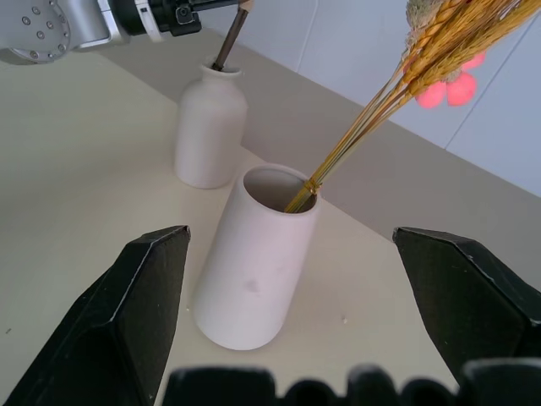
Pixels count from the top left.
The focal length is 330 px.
The camera's distance to the surface at (504, 373) comes out to 5.1 centimeters.
When the surface at (60, 15) and the surface at (234, 231) are compared by camera distance, the farther is the surface at (60, 15).
The surface at (307, 205) lies at roughly 22.3 centimeters from the camera.
